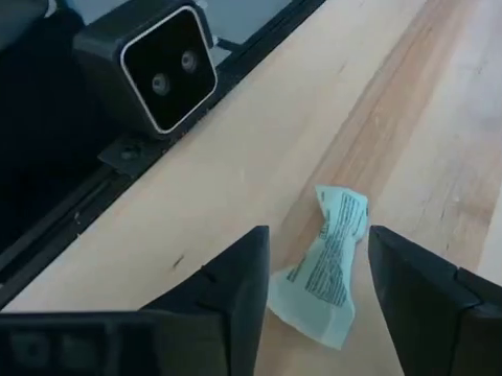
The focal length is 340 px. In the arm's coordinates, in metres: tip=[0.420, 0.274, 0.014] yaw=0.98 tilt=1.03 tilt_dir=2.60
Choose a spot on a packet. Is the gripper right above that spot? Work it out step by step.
Packet: at (327, 265)
Going straight down, the gripper lands at: (326, 255)
Offset right in the image ≈ -0.001 m
Offset up in the image ≈ -0.003 m
Image right, in the arm's axes = (cos(yaw), sin(yaw)) = (cos(0.98), sin(0.98)) = (0.557, 0.830)
Image up, in the arm's axes = (-sin(yaw), cos(yaw)) = (-0.830, 0.557)
Move = offset right * image right + offset up * image up = -0.001 * (0.557, 0.830) + (-0.003) * (-0.830, 0.557) = (0.002, -0.003) m
New position = tip + move = (0.420, 0.274) + (0.002, -0.003) = (0.422, 0.271) m
Length of the move = sqrt(0.002^2 + (-0.003)^2) = 0.004 m
Lined up (within 0.02 m)? 0.004 < 0.02, so yes
